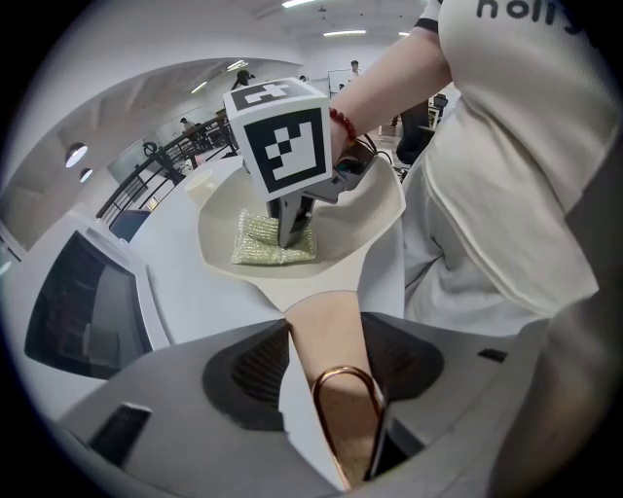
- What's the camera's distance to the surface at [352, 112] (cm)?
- Around 13.3cm.
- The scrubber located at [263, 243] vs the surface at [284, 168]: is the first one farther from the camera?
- yep
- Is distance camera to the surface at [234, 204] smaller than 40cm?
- yep
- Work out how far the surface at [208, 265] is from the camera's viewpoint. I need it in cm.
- Depth: 14.8cm.
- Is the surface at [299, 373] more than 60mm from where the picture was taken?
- yep
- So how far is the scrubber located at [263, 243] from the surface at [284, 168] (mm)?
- They're about 141mm apart.
